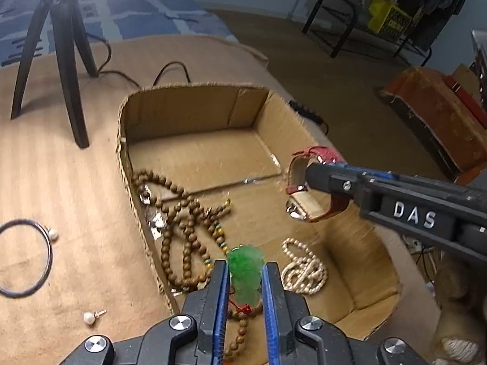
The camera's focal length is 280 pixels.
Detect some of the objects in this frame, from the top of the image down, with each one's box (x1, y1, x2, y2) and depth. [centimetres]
1. brown bead necklace: [133, 170, 263, 361]; 23.3 cm
2. white pearl bracelet: [281, 238, 328, 295]; 23.0 cm
3. green jade pendant: [227, 245, 265, 307]; 11.7 cm

